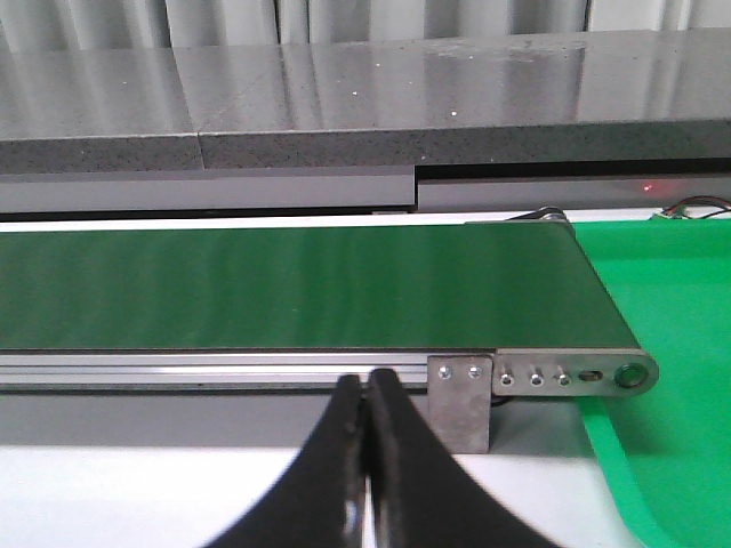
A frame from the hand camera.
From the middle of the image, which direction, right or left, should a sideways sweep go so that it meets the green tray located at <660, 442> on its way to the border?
Right
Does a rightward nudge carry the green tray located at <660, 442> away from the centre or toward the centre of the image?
Away from the centre
